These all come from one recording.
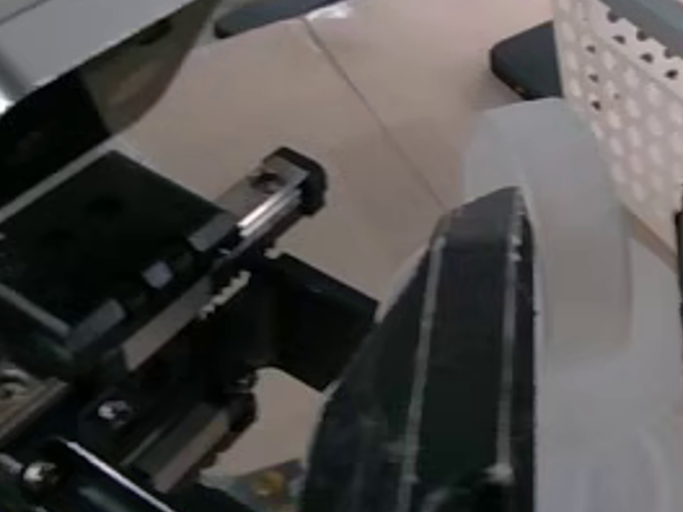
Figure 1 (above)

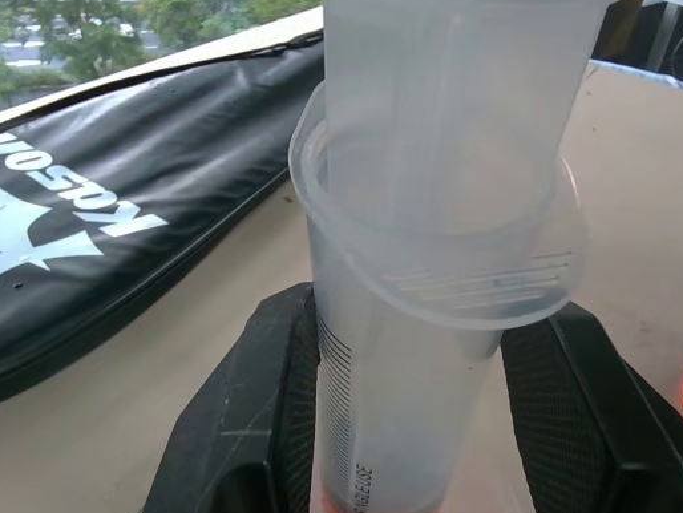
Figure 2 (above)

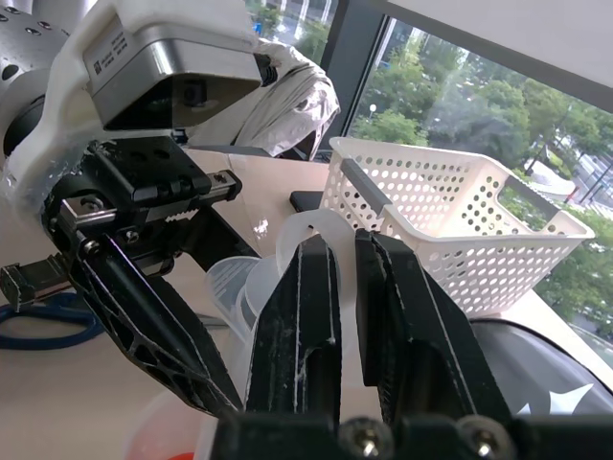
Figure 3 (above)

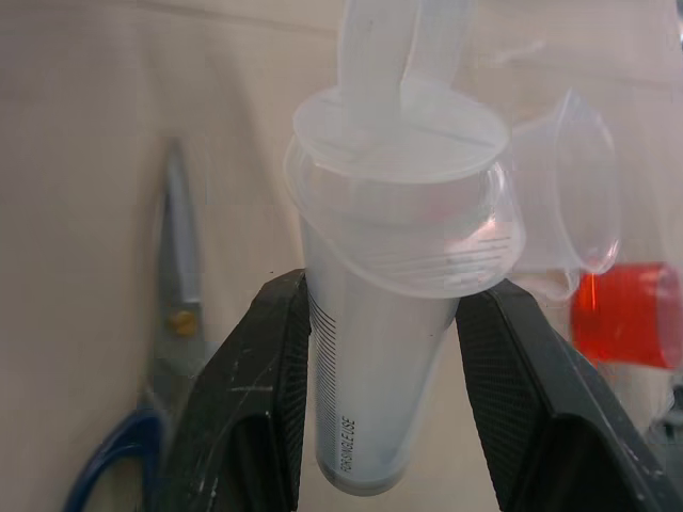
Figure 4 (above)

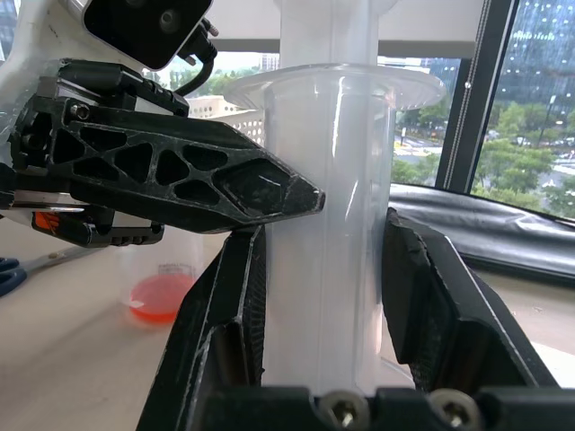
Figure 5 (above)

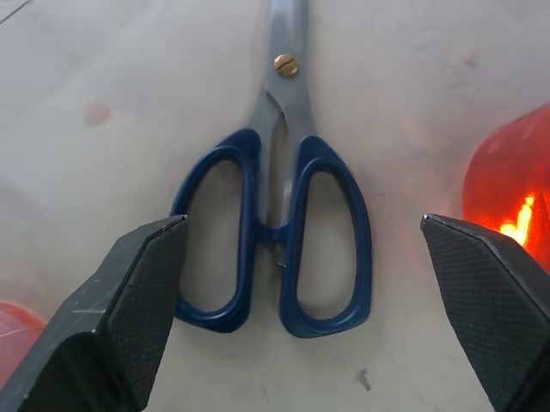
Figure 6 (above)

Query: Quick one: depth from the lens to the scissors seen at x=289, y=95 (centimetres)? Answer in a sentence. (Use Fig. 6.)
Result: Looking through the camera, the scissors seen at x=289, y=95 are about 13.5 cm away.
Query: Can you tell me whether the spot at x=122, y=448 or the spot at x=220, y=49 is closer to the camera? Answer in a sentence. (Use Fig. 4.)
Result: Depth-wise, of the spot at x=122, y=448 and the spot at x=220, y=49, the nearer is the spot at x=122, y=448.
